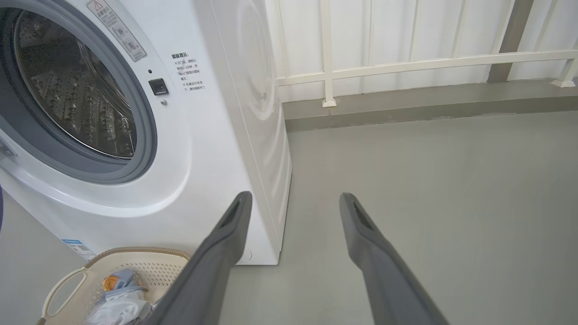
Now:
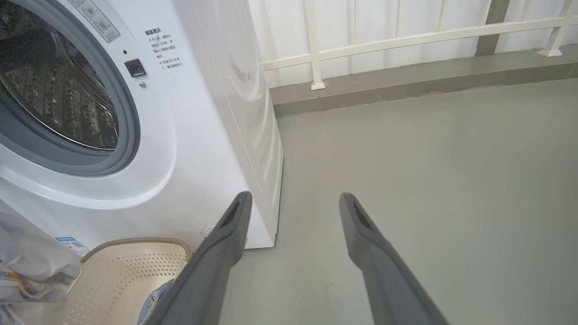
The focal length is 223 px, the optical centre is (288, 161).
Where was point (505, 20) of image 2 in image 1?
[519, 50]
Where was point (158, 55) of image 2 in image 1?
[182, 77]
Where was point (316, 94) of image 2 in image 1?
[327, 112]
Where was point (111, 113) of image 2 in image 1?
[128, 120]
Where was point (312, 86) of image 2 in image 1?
[324, 104]
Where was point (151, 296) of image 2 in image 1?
[153, 307]
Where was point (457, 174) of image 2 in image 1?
[467, 202]
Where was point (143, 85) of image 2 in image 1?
[165, 102]
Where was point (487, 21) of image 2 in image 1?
[500, 50]
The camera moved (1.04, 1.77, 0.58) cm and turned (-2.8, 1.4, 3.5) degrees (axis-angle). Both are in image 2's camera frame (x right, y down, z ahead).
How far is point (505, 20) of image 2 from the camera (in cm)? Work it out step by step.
Same point in image 1: (519, 50)
Lens distortion: too large to triangulate
Depth by eye ≈ 94.6 cm
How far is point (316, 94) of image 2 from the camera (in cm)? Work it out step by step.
Same point in image 1: (327, 112)
Lens distortion: small
Corrected for the turn = (327, 112) rotated by (2.8, -1.4, -3.5) degrees = (318, 99)
Shift in y = 99 − 94 = 5 px, too small to triangulate
Depth by eye ≈ 104.9 cm
